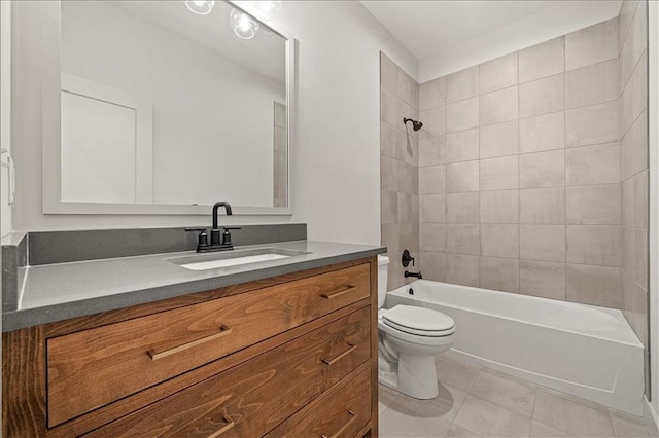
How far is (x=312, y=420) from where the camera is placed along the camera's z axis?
1004mm

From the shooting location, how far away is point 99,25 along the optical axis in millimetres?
1056

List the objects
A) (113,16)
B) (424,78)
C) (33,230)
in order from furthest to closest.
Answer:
(424,78) > (113,16) > (33,230)

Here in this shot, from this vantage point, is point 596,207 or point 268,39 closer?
point 268,39

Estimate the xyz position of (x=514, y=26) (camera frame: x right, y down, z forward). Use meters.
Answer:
(1.56, -1.63, 2.56)

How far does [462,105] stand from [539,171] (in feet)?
2.97

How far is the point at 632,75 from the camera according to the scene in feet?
5.87

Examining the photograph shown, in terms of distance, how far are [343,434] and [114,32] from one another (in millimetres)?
1698

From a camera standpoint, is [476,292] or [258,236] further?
[476,292]

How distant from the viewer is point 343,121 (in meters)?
2.08

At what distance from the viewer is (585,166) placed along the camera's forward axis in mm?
2275

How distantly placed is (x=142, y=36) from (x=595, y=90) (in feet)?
9.51

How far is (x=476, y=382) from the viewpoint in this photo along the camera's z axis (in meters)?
1.95

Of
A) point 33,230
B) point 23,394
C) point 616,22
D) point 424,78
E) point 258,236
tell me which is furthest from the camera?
point 424,78

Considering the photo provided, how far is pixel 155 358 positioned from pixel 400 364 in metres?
1.63

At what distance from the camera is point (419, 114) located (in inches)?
123

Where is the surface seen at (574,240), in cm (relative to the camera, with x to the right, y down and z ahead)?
(187, 16, 232)

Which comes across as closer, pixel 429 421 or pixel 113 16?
pixel 113 16

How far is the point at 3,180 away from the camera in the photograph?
2.00 ft

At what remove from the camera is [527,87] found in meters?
2.51

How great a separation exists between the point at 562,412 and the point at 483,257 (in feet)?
4.25

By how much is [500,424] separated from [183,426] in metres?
1.63

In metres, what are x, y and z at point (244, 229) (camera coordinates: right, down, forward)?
(-0.40, 0.05, 1.44)
